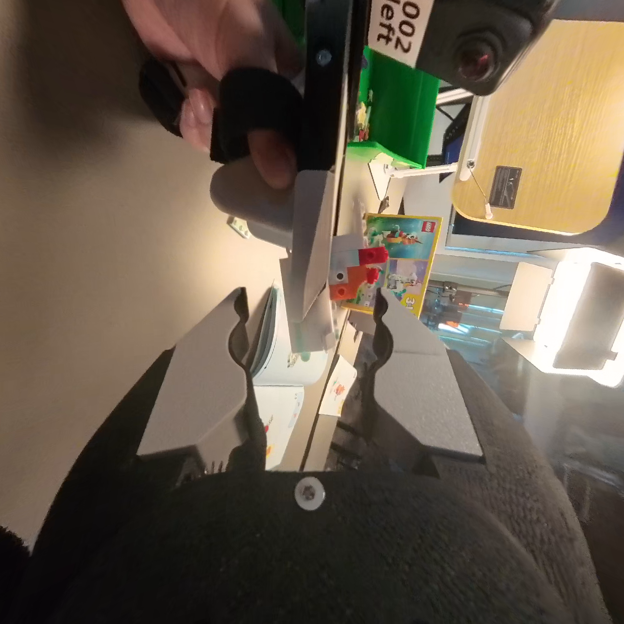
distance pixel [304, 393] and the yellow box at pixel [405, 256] approx. 29.9 centimeters
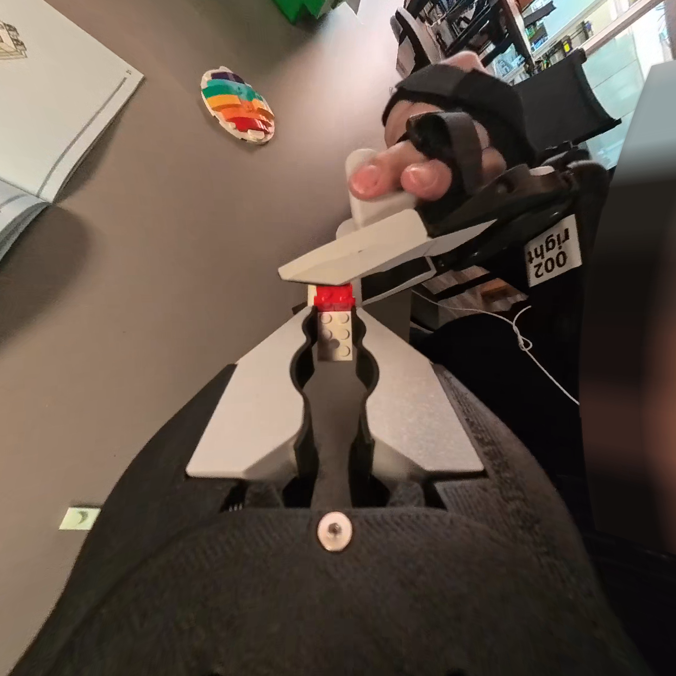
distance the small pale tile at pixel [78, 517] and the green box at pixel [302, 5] approx. 48.8 centimeters
